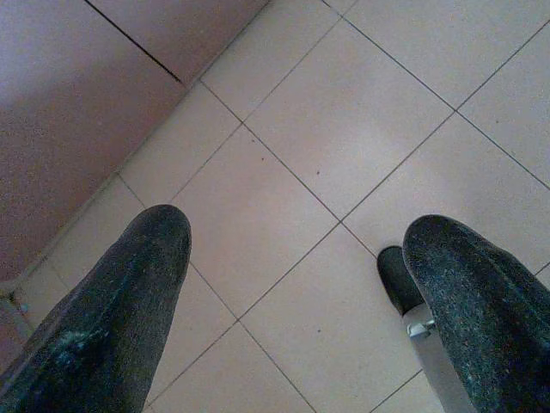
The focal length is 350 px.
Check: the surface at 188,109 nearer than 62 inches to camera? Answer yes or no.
Yes.

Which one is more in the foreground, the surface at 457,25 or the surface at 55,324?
The surface at 55,324.

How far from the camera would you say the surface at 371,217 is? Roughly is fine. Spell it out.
Twenty-five inches.

